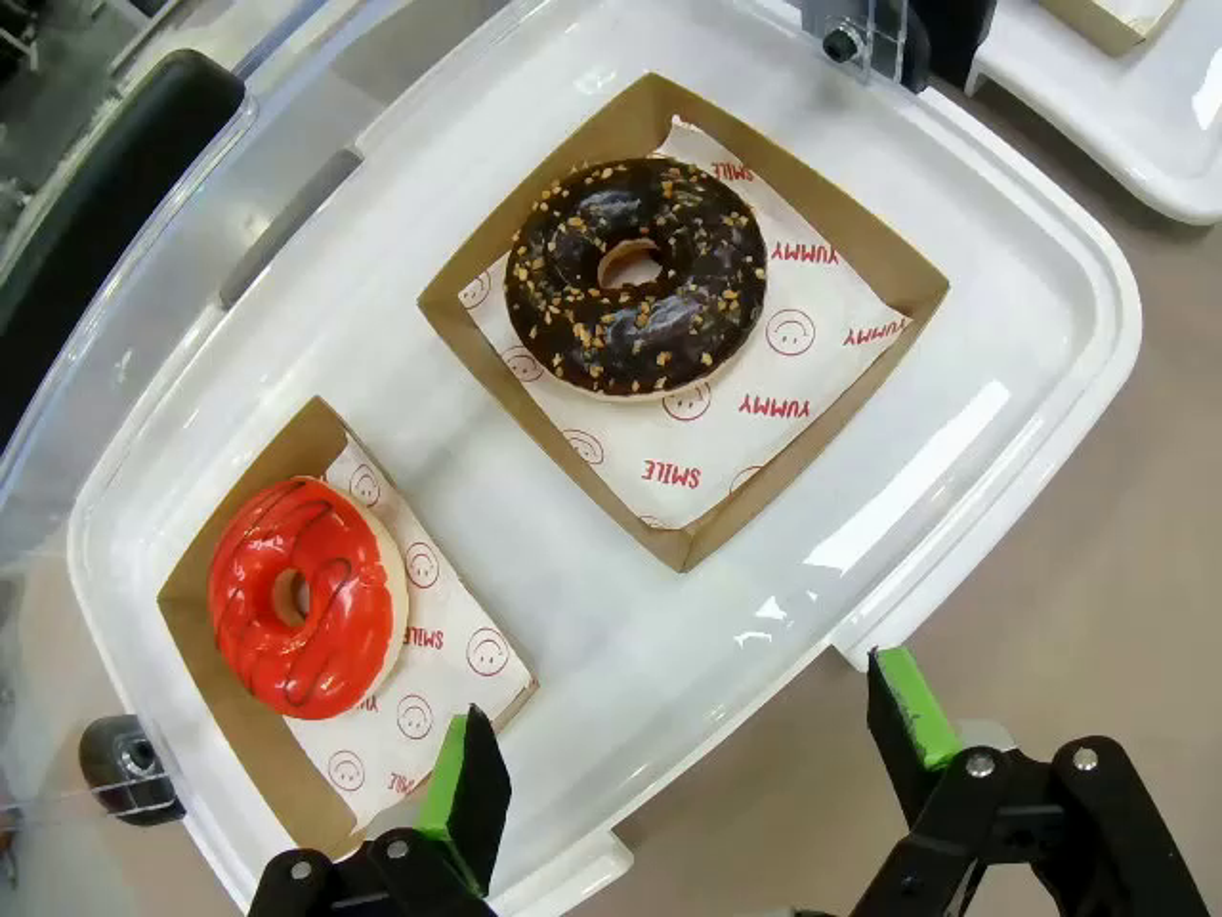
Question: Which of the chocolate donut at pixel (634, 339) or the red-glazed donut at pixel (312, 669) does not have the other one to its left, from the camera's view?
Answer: The red-glazed donut.

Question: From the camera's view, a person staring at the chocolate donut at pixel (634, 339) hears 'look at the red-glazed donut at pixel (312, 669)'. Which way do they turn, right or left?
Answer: Left.

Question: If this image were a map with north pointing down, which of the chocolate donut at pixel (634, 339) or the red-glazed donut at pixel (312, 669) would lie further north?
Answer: The red-glazed donut.

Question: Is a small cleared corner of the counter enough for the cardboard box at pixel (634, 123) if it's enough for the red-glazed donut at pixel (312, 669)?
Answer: No.

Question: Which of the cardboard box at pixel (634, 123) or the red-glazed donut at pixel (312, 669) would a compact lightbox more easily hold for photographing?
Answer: The red-glazed donut.

